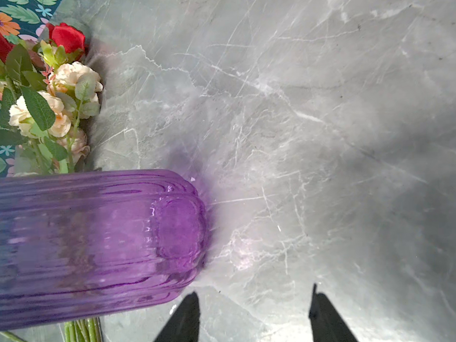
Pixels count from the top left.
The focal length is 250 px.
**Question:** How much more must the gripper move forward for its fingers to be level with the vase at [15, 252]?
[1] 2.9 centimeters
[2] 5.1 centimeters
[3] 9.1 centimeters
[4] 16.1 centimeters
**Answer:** 2

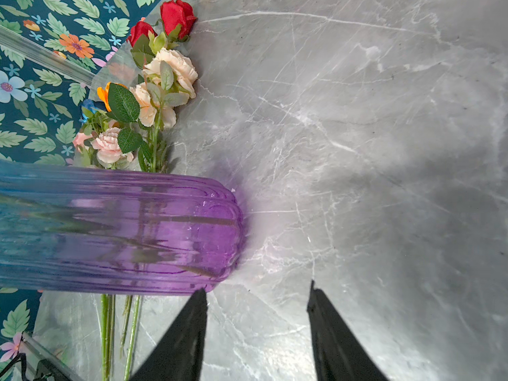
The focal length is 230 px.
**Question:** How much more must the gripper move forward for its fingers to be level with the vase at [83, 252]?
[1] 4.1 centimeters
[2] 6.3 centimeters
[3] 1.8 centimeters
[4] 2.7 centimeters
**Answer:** 2

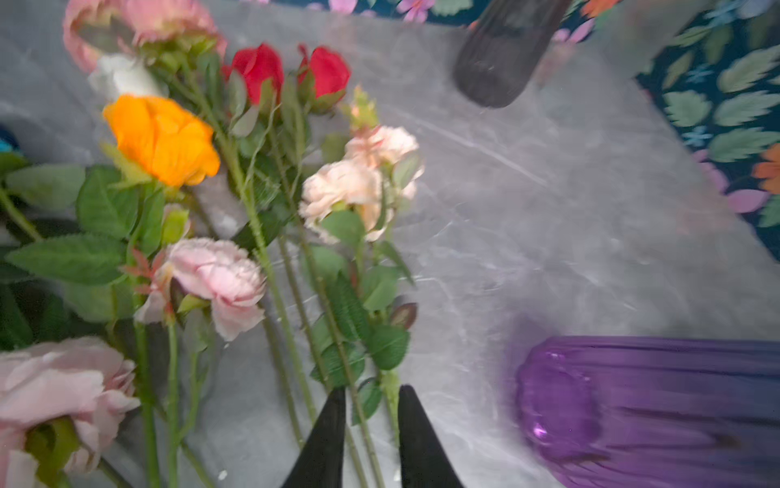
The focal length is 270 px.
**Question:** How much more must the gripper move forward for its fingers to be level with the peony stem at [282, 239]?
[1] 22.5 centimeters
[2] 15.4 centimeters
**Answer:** 2

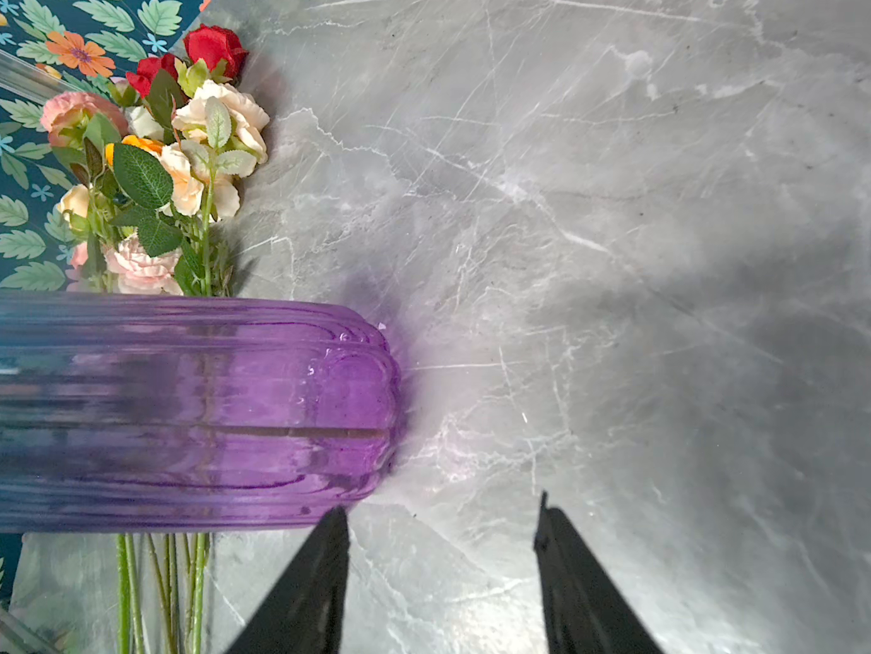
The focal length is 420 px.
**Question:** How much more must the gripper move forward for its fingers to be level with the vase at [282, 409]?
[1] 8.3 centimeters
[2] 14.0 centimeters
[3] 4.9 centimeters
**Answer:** 1

